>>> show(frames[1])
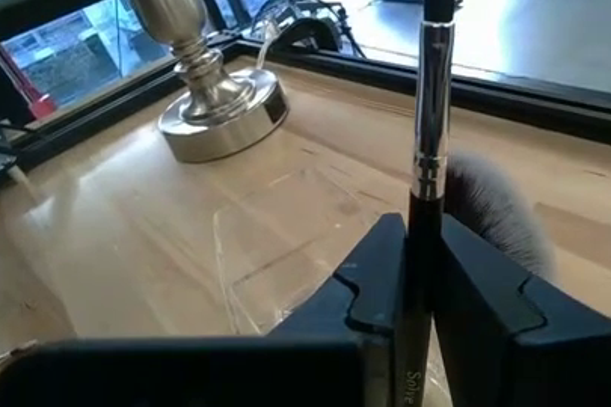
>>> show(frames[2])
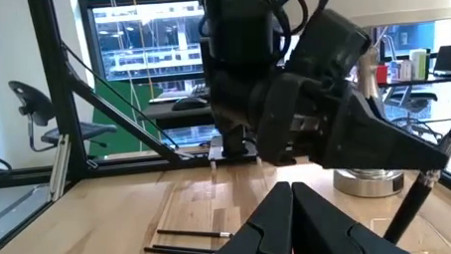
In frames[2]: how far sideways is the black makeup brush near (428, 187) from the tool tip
I'd say 0.101 m to the right.
